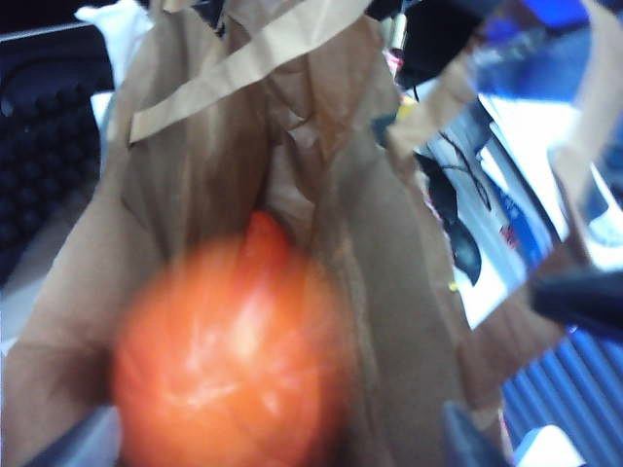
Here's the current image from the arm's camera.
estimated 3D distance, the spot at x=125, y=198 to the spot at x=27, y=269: 245 mm
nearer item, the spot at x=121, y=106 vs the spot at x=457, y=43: the spot at x=121, y=106
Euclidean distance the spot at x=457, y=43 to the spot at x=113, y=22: 634 mm
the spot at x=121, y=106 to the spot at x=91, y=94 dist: 280 mm
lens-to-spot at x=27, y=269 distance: 361 mm
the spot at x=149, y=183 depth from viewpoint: 206 mm
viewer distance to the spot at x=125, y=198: 180 mm
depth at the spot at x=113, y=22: 190 mm
